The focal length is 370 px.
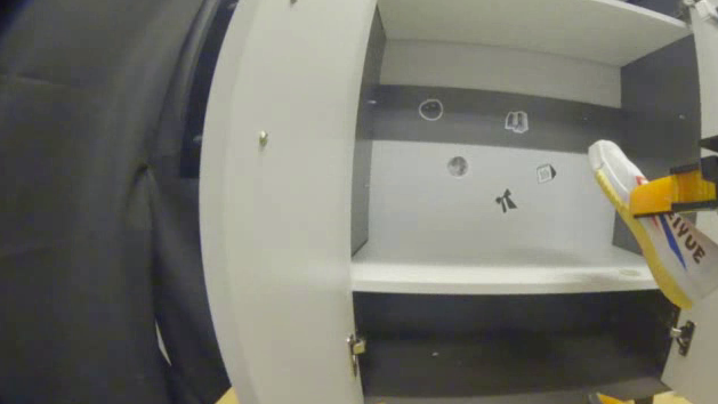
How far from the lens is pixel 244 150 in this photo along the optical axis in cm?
18.0

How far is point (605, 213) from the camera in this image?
575 millimetres

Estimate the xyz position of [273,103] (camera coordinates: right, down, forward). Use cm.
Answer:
(-5.4, -6.5, 20.7)

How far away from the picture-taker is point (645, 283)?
33.9 centimetres

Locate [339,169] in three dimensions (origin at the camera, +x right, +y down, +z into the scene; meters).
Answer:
(-0.021, -0.037, 0.370)

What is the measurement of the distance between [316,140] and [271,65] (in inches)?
4.31

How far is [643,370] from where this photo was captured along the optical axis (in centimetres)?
39.2

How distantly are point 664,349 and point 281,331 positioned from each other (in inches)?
21.48

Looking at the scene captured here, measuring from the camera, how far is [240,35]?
15.7cm

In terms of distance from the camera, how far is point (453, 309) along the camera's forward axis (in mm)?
645

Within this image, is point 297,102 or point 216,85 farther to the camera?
point 297,102

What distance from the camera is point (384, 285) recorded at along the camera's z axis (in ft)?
1.32

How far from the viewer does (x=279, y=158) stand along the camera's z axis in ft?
0.74

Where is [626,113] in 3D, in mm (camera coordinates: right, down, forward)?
(488, -208, 536)

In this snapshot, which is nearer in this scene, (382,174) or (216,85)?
(216,85)

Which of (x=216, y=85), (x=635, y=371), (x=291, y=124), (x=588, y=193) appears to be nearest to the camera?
(x=216, y=85)

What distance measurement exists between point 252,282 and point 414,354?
1.588ft

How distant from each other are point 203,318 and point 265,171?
69.8cm

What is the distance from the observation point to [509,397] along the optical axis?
0.41 m

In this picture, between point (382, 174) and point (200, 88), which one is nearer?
point (200, 88)

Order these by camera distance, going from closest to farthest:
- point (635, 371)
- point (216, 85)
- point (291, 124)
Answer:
point (216, 85) → point (291, 124) → point (635, 371)

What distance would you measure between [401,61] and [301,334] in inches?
22.54

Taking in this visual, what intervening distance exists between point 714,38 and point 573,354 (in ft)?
2.12
